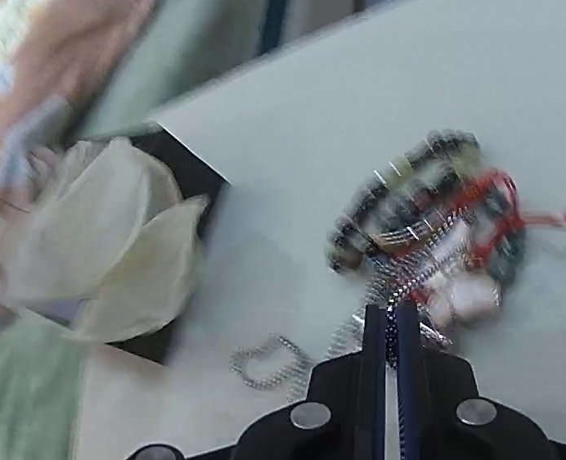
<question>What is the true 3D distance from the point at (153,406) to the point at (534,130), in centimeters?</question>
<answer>Somewhere around 24.2 cm.</answer>
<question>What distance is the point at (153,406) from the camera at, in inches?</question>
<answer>10.5 in from the camera.</answer>
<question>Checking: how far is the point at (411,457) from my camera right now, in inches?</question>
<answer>Maybe 2.9 in.</answer>
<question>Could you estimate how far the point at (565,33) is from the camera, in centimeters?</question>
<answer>It's roughly 20.1 cm from the lens.</answer>
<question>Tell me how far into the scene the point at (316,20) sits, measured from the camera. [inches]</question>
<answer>30.2 in, roughly.</answer>
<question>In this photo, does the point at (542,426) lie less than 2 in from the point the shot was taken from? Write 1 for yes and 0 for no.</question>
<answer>0</answer>
